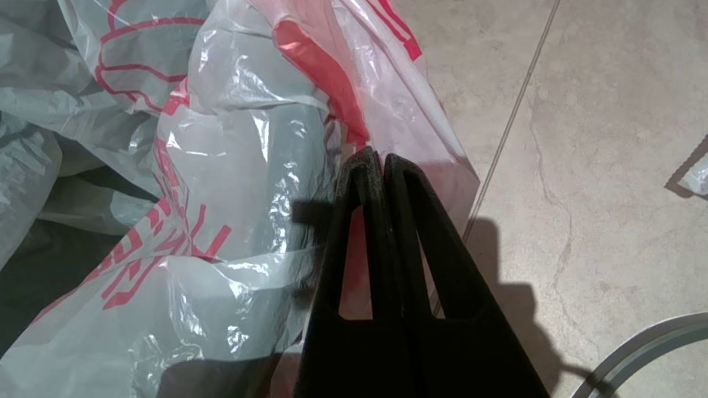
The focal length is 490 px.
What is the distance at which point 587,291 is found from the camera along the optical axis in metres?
0.335

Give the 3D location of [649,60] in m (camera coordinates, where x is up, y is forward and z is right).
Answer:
(0.100, 0.352, 0.212)

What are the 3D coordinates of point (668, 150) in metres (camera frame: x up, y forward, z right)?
(0.034, 0.339, 0.217)

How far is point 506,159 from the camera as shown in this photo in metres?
0.362

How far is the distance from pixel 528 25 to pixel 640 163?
0.132 m

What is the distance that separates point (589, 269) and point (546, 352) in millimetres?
63

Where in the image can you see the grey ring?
(678, 333)

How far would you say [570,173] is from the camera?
35.0cm

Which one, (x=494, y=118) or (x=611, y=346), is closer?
(x=611, y=346)

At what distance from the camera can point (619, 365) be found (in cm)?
32.3

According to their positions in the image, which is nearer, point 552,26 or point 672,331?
point 672,331

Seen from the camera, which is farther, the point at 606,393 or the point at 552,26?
the point at 552,26

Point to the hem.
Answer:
(344,81)

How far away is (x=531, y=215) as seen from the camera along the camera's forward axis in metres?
0.351

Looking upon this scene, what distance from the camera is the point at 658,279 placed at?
327 millimetres

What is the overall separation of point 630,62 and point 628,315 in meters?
0.180

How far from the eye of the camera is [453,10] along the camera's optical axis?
39.1 centimetres

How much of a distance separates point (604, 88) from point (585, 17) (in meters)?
0.058

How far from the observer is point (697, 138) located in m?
0.337
